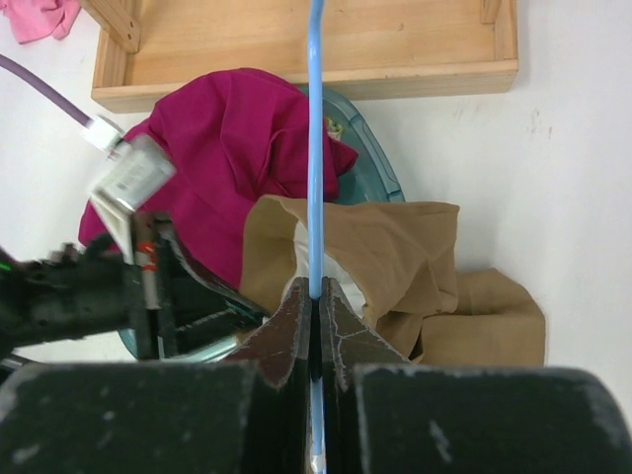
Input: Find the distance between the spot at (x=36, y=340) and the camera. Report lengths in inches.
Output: 10.7
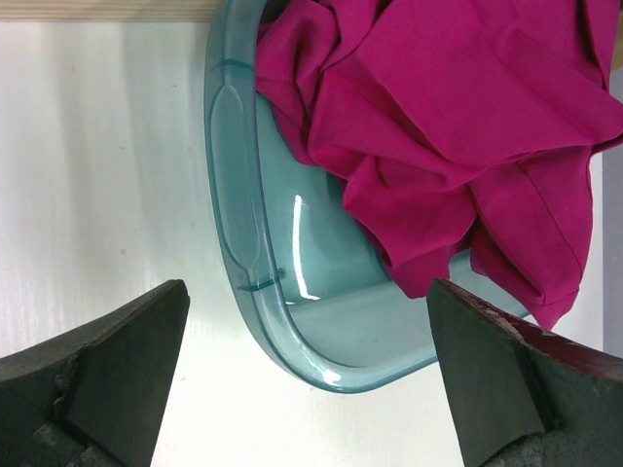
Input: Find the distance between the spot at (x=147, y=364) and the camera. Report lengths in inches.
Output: 4.4
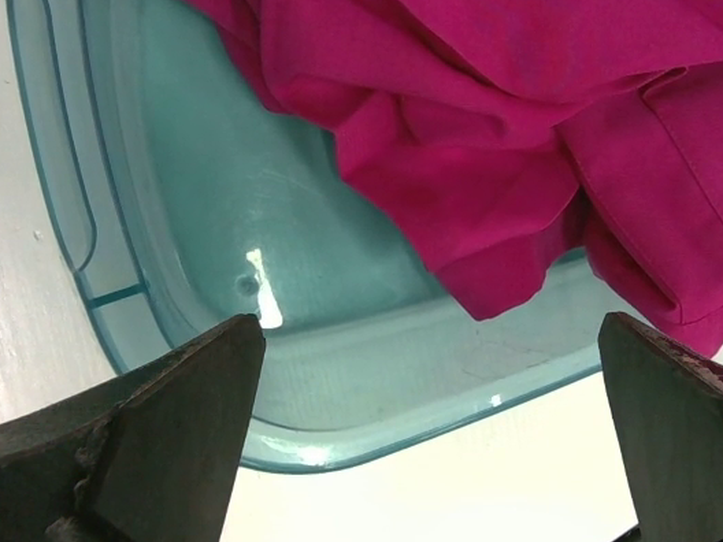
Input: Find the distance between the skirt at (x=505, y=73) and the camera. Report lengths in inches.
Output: 9.7
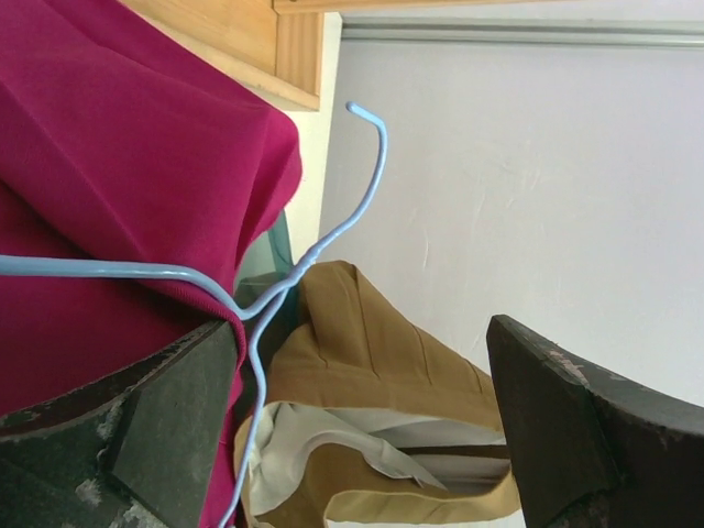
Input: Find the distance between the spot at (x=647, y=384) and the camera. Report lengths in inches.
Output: 27.6
